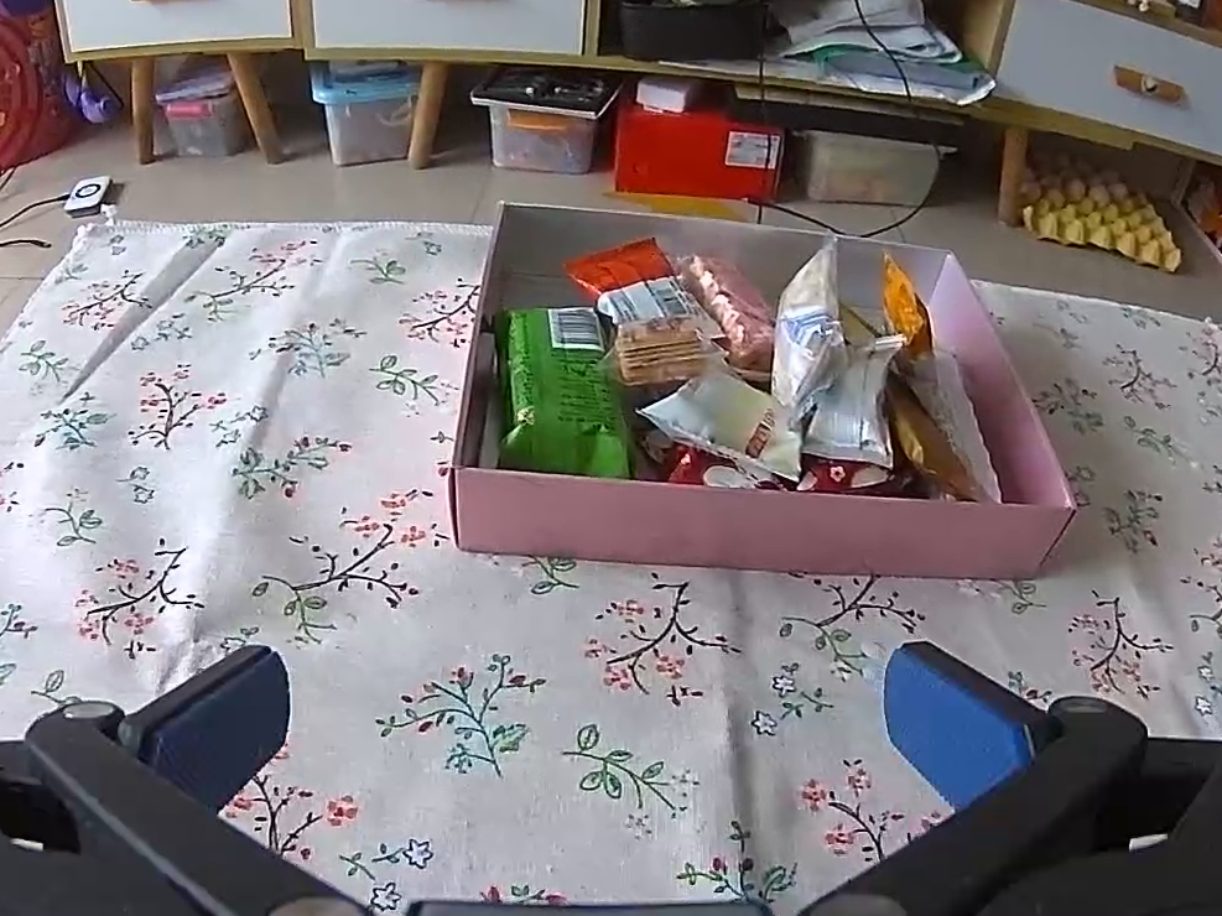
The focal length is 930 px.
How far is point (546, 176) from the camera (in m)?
1.22
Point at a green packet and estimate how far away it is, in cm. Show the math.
Position in the image: (562, 404)
Edges: (503, 395), (616, 392)
Apparent size = √((616 - 503)² + (395 - 392)²) = 113 px
Physical size ≈ 4.3 cm
Distance from the camera = focal length × physical size / apparent size = 930 × 4.3 / 113 = 35.4 cm
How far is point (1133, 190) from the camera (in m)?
1.29
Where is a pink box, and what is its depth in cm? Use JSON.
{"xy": [534, 515], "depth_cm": 32.7}
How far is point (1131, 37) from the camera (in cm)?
97.0
